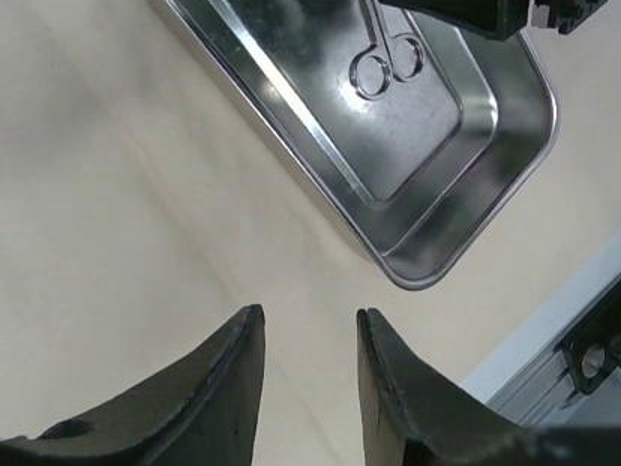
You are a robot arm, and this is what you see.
How far does the camera sit from the steel tray at [417, 123]?
Around 36.4 cm
Compute the lateral displacement of the steel tray at [417, 123] from the center of the fingertips.
5.4 cm right
